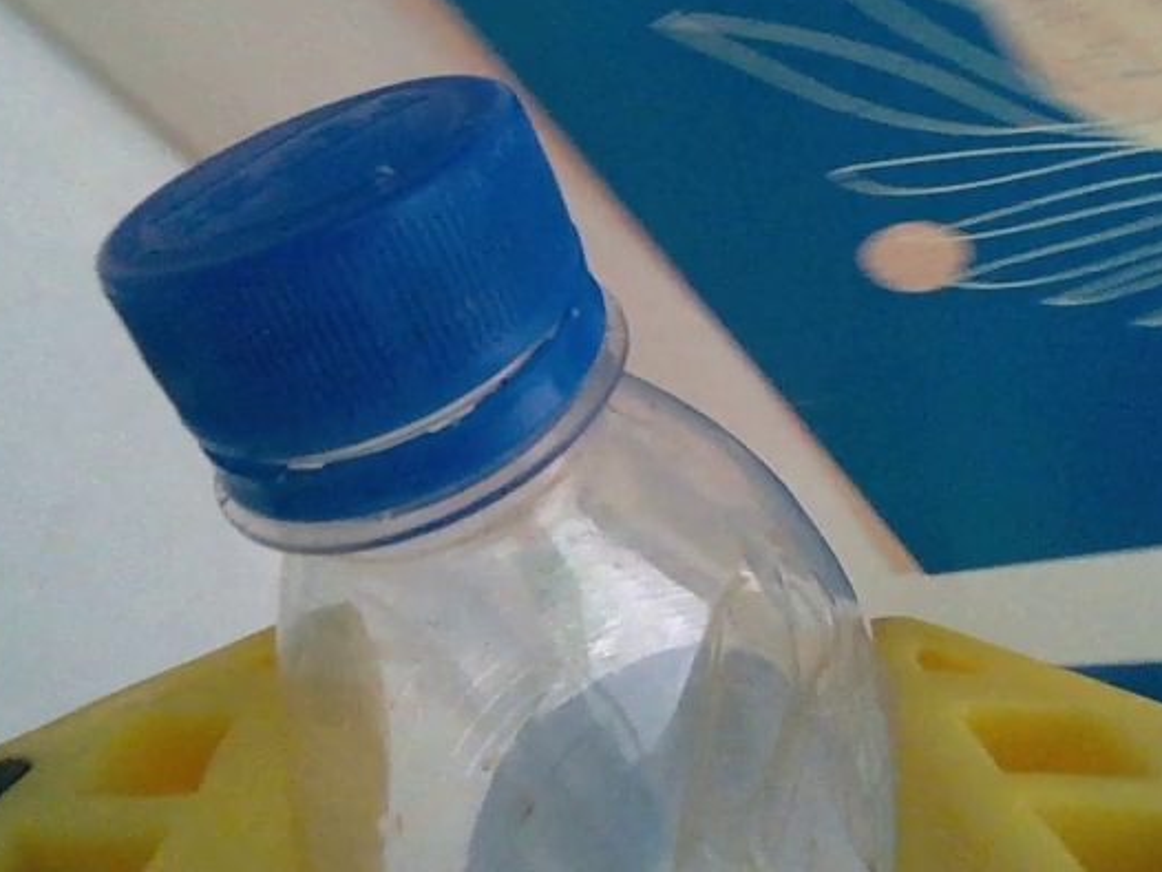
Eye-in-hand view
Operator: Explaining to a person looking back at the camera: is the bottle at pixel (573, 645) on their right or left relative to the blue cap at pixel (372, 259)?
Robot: Left.
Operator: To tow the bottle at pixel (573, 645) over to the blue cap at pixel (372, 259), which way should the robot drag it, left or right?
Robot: Left.
